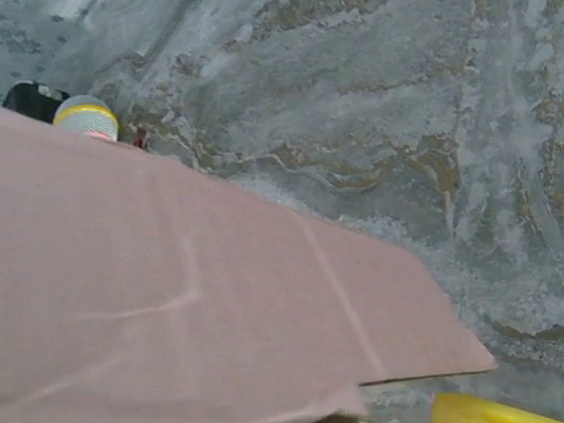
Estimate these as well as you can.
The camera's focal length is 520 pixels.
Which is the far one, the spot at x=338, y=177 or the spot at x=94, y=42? the spot at x=94, y=42
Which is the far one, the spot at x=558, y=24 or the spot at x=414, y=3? the spot at x=414, y=3
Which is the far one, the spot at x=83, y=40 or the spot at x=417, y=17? the spot at x=83, y=40
